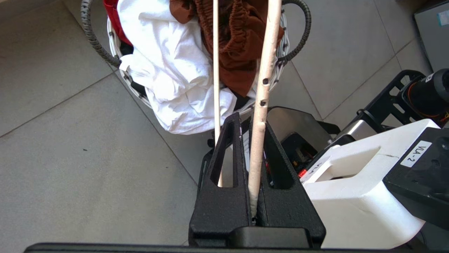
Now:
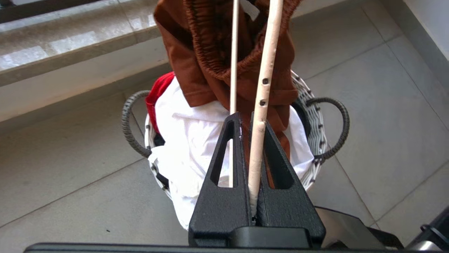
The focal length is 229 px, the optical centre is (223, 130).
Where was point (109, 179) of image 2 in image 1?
[72, 101]
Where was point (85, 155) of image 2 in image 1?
[37, 77]
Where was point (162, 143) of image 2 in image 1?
[131, 51]
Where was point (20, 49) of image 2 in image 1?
out of view
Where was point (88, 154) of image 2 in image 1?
[40, 76]
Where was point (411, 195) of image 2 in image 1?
[352, 95]
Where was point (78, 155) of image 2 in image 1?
[28, 78]
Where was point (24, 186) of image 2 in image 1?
out of view
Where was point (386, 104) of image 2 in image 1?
[342, 10]
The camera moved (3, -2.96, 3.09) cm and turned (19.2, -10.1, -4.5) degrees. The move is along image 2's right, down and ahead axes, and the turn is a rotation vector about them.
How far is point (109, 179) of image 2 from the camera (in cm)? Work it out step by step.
Match in image 1: (72, 101)
Lens distortion: small
Corrected for the turn = (72, 101) rotated by (-19.2, 10.1, 4.5) degrees = (123, 168)
Disparity in x = 123 − 109 = 14 px
Pixels from centre = 123 − 223 = -100 px
Depth = (focal length × move right − pixels from centre × move ahead) / disparity = (229 × 3 − (-100) × 3.09) / 14 = (687 − (-309)) / 14 = 996 / 14 = 71.1 cm
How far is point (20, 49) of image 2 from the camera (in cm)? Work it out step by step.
Match in image 1: out of view, so can't triangulate
Depth by eye ≈ 47.5 cm
